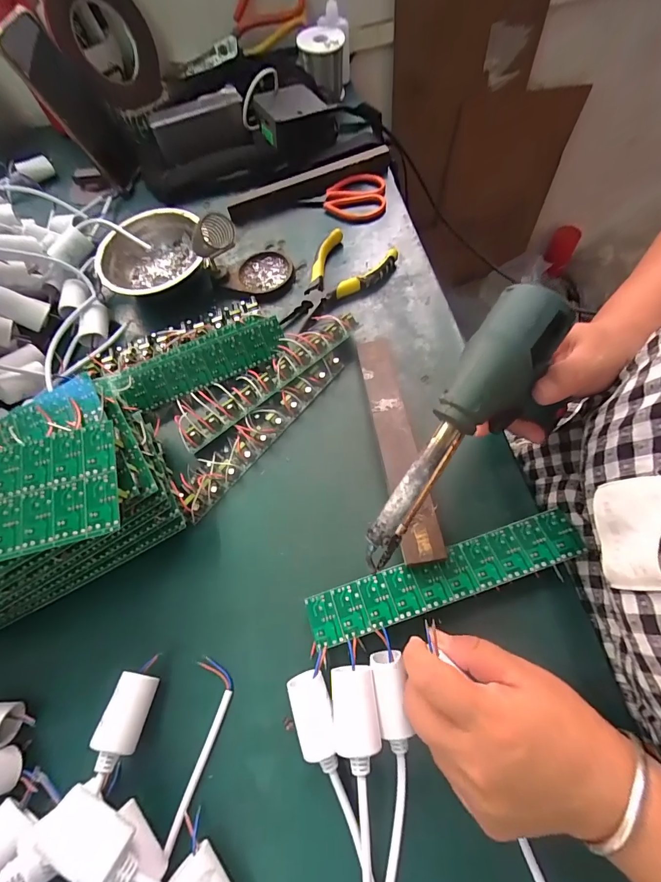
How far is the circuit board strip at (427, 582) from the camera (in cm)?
27.2
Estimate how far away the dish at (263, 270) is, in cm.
43.2
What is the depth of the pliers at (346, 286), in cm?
40.4
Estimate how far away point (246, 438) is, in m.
0.334
